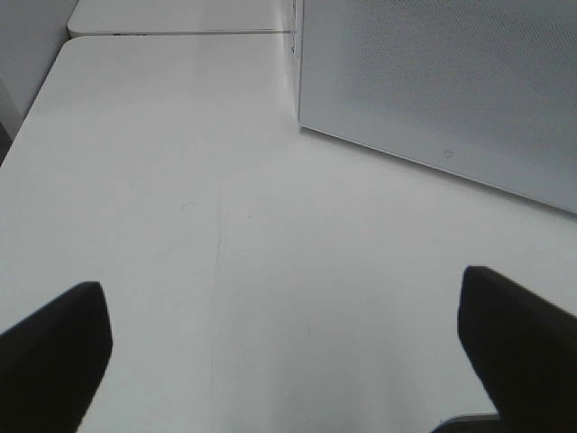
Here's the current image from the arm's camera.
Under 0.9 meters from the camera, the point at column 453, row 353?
Yes
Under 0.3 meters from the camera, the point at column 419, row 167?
No
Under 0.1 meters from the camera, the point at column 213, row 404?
No
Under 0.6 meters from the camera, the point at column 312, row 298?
Yes
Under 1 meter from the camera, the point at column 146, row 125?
Yes
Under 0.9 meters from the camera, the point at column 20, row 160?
Yes
